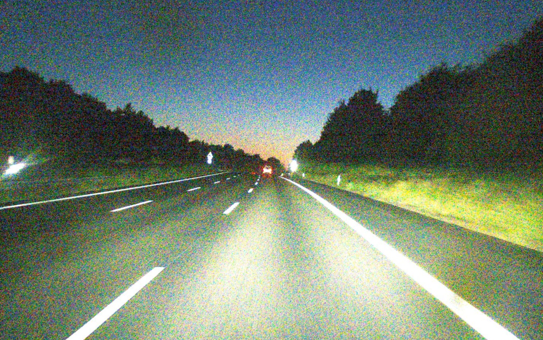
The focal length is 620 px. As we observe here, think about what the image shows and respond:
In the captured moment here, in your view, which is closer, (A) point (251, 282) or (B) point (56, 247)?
(A) point (251, 282)

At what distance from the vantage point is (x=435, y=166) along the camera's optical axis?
1374 inches

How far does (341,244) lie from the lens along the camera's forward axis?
500 inches

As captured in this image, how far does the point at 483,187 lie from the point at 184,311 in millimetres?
17681

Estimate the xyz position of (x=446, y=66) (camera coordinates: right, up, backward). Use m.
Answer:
(13.28, 7.49, -46.92)

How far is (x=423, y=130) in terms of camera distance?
44.3m

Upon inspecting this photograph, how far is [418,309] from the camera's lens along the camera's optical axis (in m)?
6.93

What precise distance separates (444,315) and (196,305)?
2688mm

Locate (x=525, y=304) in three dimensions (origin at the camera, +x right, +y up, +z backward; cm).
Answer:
(289, -146, -702)

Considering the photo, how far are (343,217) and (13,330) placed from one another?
14437 millimetres

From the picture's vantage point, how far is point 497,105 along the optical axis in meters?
29.2

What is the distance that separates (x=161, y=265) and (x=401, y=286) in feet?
12.3

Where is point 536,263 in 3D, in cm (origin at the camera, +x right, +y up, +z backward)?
(438, -147, -1018)

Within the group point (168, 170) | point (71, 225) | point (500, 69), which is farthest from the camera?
point (168, 170)

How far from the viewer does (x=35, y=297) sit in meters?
7.42

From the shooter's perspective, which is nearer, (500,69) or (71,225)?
(71,225)

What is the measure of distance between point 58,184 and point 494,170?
22.0 metres

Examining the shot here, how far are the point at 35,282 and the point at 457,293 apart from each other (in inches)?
213

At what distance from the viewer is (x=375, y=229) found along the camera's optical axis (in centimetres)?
1598

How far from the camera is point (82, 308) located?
6.88m

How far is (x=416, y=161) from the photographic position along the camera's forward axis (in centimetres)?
4391

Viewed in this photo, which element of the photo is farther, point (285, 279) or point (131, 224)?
point (131, 224)

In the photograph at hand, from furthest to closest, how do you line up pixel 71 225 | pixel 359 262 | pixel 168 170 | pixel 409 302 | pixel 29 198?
pixel 168 170 → pixel 29 198 → pixel 71 225 → pixel 359 262 → pixel 409 302
